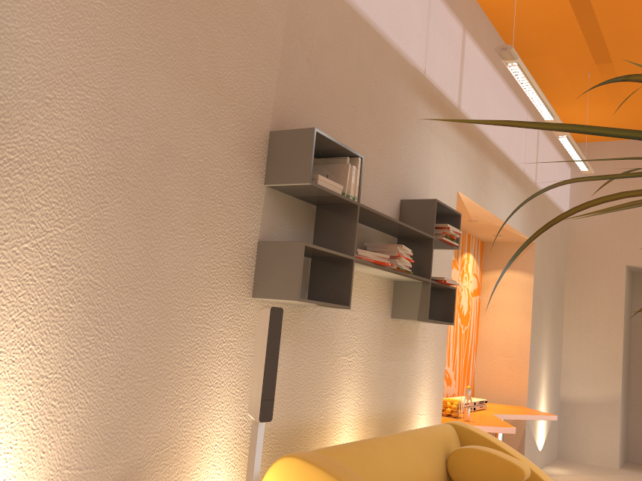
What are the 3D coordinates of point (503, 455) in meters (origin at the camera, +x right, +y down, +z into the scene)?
(1.08, 1.27, 3.91)

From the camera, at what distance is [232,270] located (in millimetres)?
2905

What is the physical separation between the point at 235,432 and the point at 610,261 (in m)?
7.24

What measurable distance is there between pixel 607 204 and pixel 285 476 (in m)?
7.48

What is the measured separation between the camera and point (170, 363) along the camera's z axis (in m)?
2.59

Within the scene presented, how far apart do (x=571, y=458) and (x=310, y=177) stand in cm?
727

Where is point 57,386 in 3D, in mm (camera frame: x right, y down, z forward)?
(-853, 474, 2150)

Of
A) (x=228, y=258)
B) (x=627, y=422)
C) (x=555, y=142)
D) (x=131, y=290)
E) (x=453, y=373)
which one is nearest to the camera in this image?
(x=131, y=290)

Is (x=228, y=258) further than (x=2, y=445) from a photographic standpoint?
Yes

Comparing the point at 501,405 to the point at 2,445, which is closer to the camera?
the point at 2,445

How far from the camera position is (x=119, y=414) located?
2.37 metres

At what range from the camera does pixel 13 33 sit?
6.57 feet

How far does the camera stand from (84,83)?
7.31 feet

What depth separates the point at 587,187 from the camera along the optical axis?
9095 mm

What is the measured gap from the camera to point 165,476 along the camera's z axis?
2.57 m

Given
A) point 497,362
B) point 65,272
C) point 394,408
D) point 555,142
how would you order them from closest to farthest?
point 65,272 → point 394,408 → point 497,362 → point 555,142

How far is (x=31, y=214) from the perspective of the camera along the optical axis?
81.1 inches

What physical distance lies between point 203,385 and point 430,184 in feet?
8.71

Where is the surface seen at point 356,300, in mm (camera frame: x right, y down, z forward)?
(211, 354, 3898)

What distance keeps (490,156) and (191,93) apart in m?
3.99

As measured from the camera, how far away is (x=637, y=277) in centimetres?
936

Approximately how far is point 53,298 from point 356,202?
1639mm

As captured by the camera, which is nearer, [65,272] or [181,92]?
[65,272]
